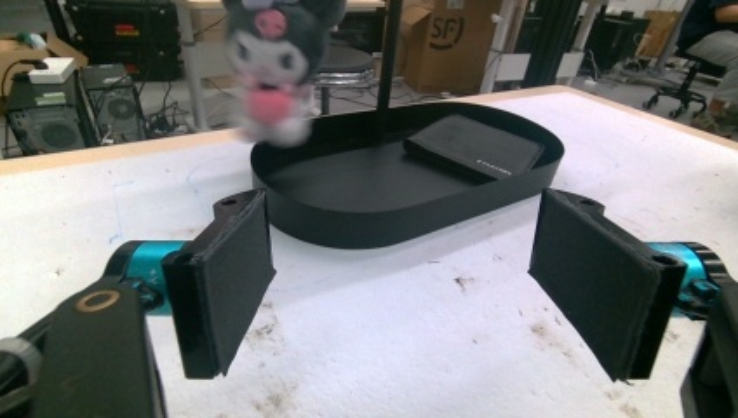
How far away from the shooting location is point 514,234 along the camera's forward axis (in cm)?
28.2

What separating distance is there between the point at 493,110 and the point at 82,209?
38.8 centimetres

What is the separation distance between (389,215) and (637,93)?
3790mm

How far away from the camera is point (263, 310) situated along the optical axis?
203 millimetres

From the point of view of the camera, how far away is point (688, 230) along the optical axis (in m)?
0.307

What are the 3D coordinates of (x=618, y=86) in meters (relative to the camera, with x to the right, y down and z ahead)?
(2.174, -1.072, 3.267)

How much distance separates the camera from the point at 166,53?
2.279m

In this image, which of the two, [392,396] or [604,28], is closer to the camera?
[392,396]

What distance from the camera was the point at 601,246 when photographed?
79 millimetres

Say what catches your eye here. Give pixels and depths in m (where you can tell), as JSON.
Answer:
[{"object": "plush toy", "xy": [274, 67]}, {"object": "tray", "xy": [348, 230], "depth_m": 0.243}]

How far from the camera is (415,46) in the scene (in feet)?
8.336

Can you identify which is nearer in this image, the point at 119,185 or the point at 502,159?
the point at 119,185

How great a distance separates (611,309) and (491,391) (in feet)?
0.393

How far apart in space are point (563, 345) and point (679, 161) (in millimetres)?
362

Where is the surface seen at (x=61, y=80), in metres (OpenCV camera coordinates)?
(-1.003, -0.418, 1.222)

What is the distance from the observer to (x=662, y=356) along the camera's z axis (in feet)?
0.660

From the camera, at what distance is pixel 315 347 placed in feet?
0.613

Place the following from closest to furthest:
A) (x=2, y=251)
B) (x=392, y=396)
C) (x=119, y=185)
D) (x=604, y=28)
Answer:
1. (x=392, y=396)
2. (x=2, y=251)
3. (x=119, y=185)
4. (x=604, y=28)
